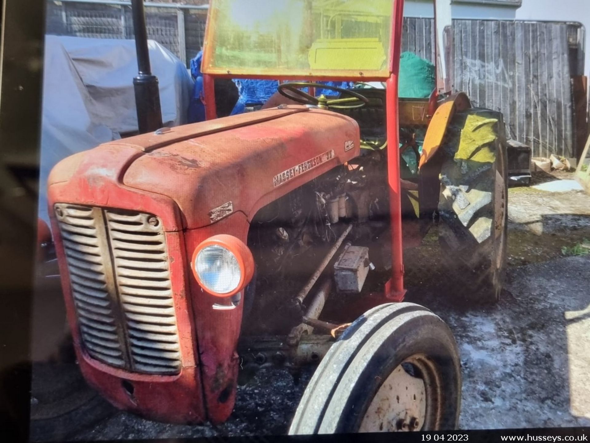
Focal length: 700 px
est. length of the rear tyre at pixel x=475, y=204: 108 centimeters
viewer distance to the rear tyre at pixel x=475, y=204: 383 centimeters
